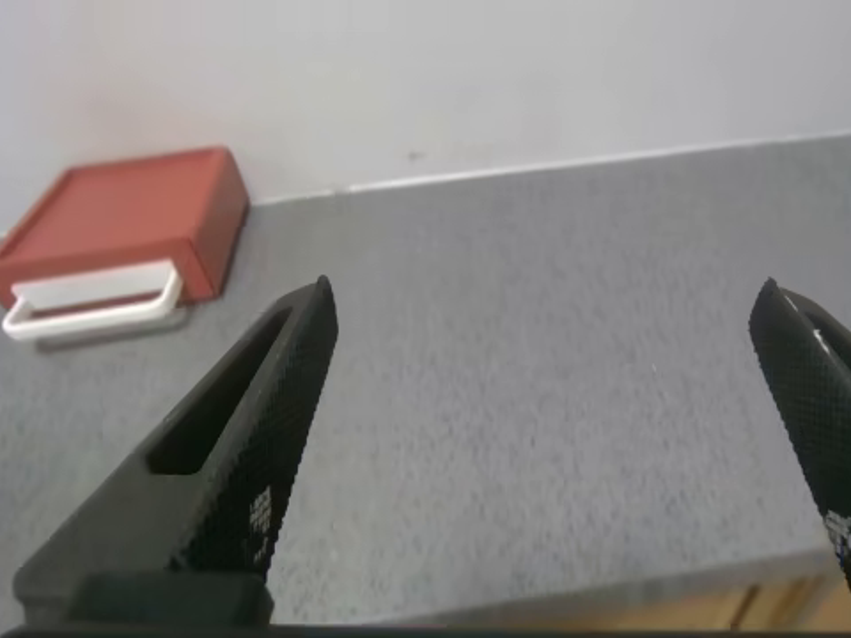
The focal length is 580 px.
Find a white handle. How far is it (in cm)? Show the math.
Pixel: (107, 284)
Opposite edges: (7, 314), (181, 287)
Apparent size = sqrt((181 - 7)**2 + (314 - 287)**2) = 176 px
Physical size ~ 15.6 cm
Distance from the camera = focal length * physical size / apparent size = 580 * 15.6 / 176 = 51.4 cm
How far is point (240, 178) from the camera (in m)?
0.721
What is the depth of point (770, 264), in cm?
58.1
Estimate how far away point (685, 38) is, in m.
0.695
